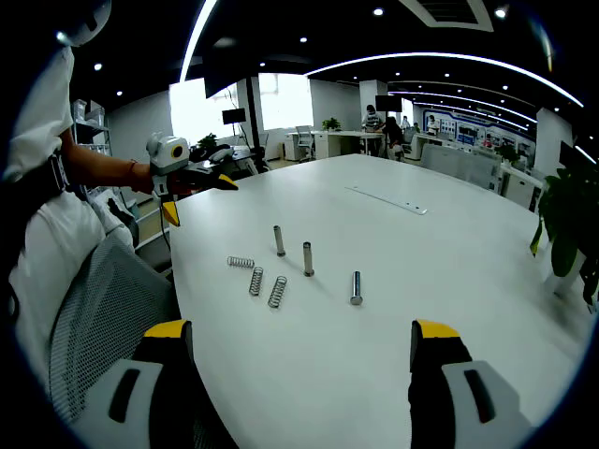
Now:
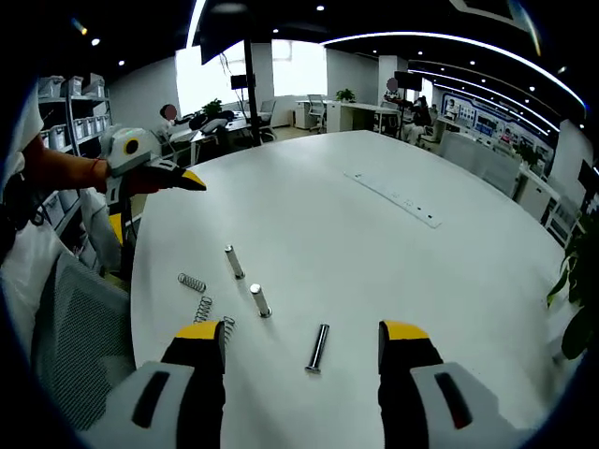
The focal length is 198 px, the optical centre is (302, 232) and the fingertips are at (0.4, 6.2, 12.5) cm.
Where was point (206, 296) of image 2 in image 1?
[256, 269]
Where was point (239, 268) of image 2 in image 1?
[281, 247]
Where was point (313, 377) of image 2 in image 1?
[355, 308]
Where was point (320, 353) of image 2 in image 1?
[357, 289]
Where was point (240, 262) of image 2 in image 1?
[282, 241]
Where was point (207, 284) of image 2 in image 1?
[255, 261]
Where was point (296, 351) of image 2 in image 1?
[338, 294]
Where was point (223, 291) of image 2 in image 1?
[270, 265]
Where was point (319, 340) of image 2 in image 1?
[355, 281]
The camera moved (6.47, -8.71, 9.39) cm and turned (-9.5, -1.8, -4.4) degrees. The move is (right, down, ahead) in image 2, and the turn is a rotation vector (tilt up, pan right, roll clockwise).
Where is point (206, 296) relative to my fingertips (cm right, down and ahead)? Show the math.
Match in image 1: (256, 269)
Lens distortion: too large to triangulate
Depth: about 25.0 cm
Right of the camera: about -13.9 cm
Down from the camera: about 9.2 cm
From the fingertips = (right, down, depth) - fingertips = (-13.9, 9.2, 25.0) - (0.4, 6.2, 12.5) = (-14.3, 3.0, 12.5) cm
Between the fingers? no
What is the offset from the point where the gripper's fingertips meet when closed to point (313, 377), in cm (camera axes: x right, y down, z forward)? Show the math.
Match in image 1: (355, 308)
Lens distortion: too large to triangulate
Depth: about 16.9 cm
Right of the camera: about 1.1 cm
Down from the camera: about 15.5 cm
From the fingertips = (right, down, depth) - fingertips = (1.1, 15.5, 16.9) - (0.4, 6.2, 12.5) = (0.7, 9.3, 4.4) cm
Between the fingers? no
